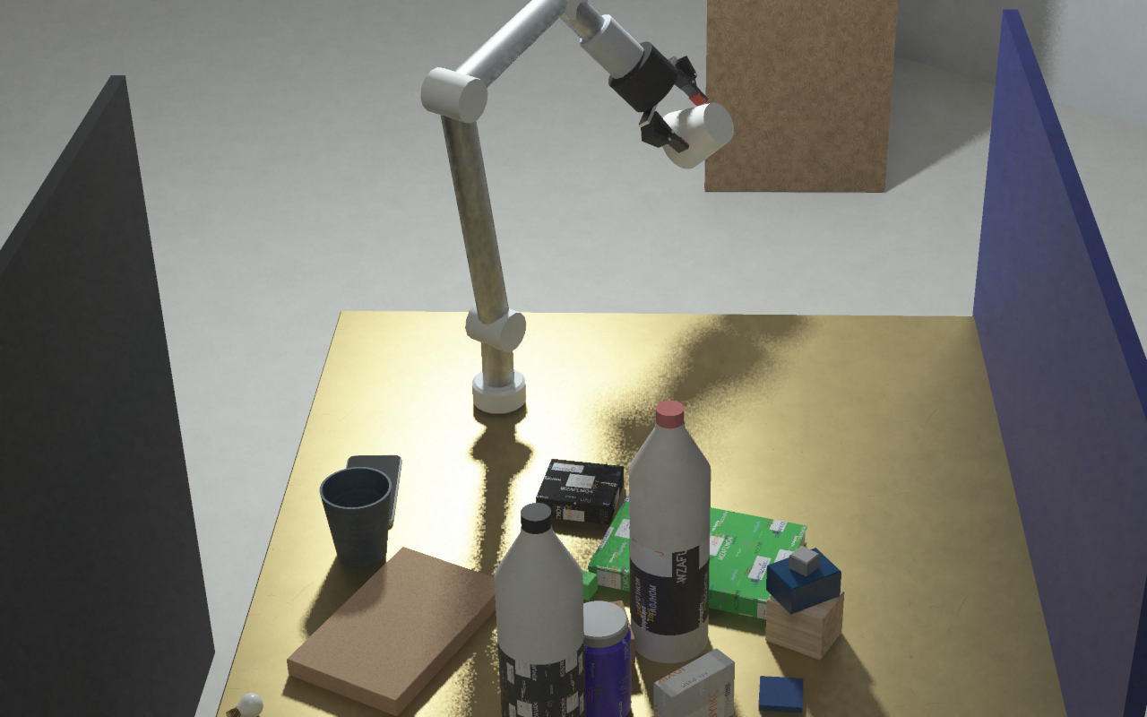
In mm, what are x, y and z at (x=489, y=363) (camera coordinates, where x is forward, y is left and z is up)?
(2578, 111, -7)

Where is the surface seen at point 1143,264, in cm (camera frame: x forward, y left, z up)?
(425.6, -124.6, 20.5)

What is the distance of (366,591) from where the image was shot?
2253 millimetres

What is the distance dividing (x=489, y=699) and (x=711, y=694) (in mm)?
248

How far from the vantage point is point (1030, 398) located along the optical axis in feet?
7.61

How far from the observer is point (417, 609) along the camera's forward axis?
222.3 centimetres

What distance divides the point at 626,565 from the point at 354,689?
360 mm

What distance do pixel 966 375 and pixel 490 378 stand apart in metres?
0.65

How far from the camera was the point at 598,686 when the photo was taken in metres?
2.05

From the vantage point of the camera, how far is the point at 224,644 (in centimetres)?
323.9

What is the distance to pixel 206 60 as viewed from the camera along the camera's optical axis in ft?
17.52

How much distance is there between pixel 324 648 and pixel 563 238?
2.34m

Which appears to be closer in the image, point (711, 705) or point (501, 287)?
point (711, 705)

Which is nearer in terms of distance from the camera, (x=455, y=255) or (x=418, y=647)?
(x=418, y=647)

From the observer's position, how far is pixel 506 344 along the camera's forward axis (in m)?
2.55

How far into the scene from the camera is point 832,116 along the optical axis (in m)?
4.48
